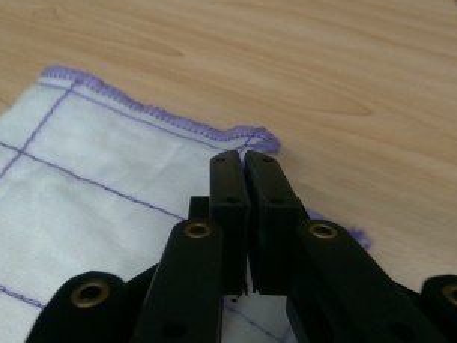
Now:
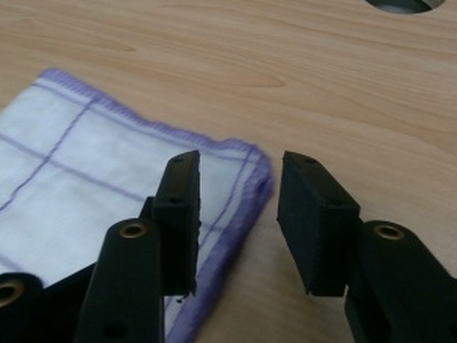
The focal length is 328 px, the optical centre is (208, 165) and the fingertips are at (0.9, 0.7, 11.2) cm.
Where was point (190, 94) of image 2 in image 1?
[254, 116]
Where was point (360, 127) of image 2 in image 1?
out of view
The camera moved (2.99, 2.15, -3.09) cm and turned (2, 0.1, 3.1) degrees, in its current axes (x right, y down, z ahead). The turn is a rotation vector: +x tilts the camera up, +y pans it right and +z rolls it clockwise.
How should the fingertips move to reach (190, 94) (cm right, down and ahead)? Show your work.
Match in image 1: (254, 116)
Lens distortion: small
With the camera's turn undone = (254, 116) rotated by (-2, -0.1, -3.1) degrees = (251, 125)
Parallax in x = 251 − 190 = 61 px
Pixels from centre = 251 − 208 = 43 px
Depth = (focal length × move right − pixels from centre × move ahead) ÷ parallax = (328 × 2.99 − 43 × (-3.09)) ÷ 61 = (980.72 − (-132.87)) ÷ 61 = 1113.59 ÷ 61 = 18.3 cm
Right of the camera = (x − centre x) × depth ÷ focal length = (190 − 208) × 18.3 ÷ 328 = -1.0 cm
Down from the camera = (y − centre y) × depth ÷ focal length = (94 − 165) × 18.3 ÷ 328 = -4.0 cm
From the fingertips = (right, down, depth) − fingertips = (-1.0, -4.0, 18.3) − (0.9, 0.7, 11.2) = (-1.9, -4.7, 7.1) cm
Between the fingers? no
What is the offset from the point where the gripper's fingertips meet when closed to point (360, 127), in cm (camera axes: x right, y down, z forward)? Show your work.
Match in image 1: out of view, so can't triangulate
Depth ≈ 15.5 cm
Right of the camera = (x − centre x) × depth ÷ focal length = (360 − 208) × 15.5 ÷ 328 = 7.2 cm
Down from the camera = (y − centre y) × depth ÷ focal length = (127 − 165) × 15.5 ÷ 328 = -1.8 cm
From the fingertips = (right, down, depth) − fingertips = (7.2, -1.8, 15.5) − (0.9, 0.7, 11.2) = (6.3, -2.5, 4.3) cm
Between the fingers? no
